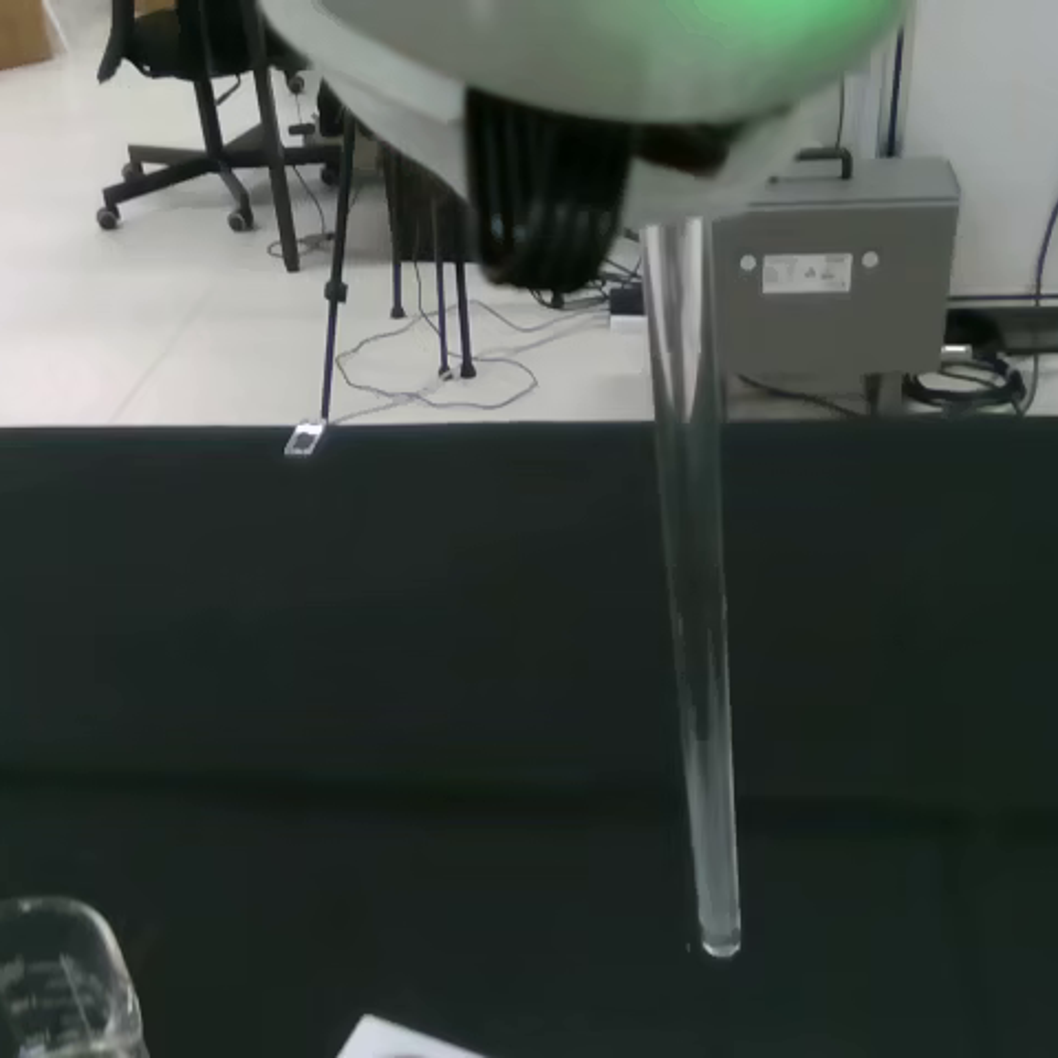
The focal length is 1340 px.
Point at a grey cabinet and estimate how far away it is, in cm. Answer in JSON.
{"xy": [843, 278], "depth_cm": 214.8}
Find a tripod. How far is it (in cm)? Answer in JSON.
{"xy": [397, 294], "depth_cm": 291.0}
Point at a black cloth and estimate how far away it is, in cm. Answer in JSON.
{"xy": [184, 616], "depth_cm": 70.9}
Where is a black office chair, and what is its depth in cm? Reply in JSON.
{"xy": [210, 124], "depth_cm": 335.2}
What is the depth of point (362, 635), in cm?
68.0
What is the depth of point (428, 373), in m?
2.606
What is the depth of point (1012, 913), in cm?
49.9
